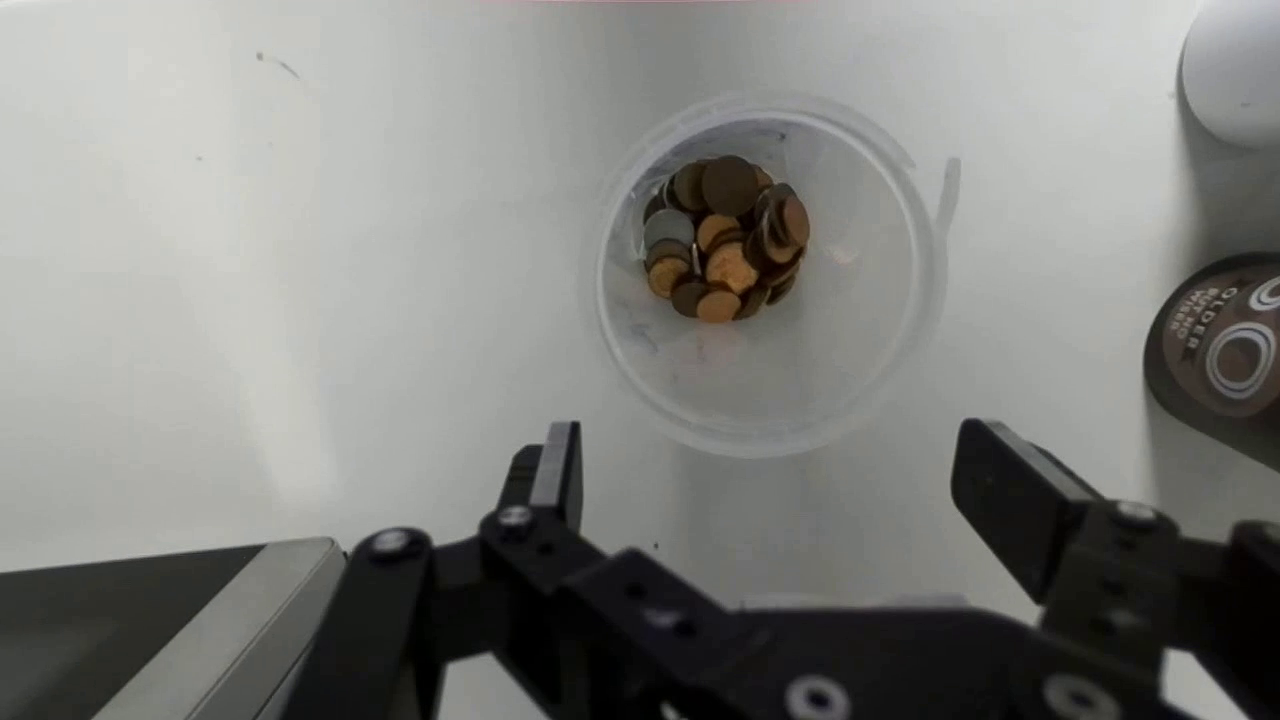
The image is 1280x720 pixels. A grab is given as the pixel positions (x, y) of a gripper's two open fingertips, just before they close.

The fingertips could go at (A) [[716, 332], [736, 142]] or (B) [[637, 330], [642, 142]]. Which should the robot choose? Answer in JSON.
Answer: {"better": "A", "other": "slips"}

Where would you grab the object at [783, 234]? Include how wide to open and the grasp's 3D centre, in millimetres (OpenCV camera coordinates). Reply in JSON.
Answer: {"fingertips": [[644, 304], [798, 173]], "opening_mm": 90, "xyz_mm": [41, -54, 312]}

